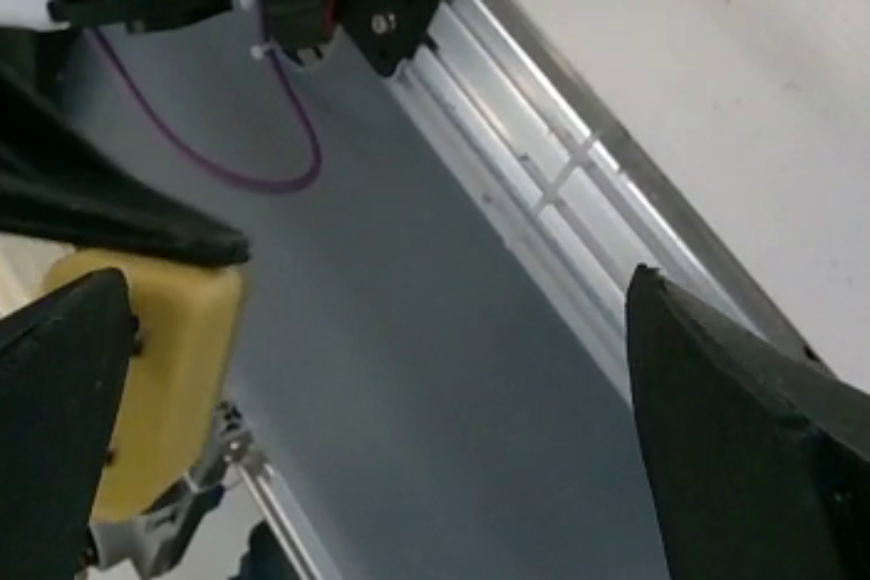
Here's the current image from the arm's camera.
- In this picture, the yellow block at (187, 306) is left of the gripper or right?
1) right
2) left
- 2) left
- Where along the depth axis is the yellow block at (187, 306), counting from the camera?
1) 0.154 meters
2) 0.249 meters
3) 0.095 meters
4) 0.059 meters
- 1) 0.154 meters
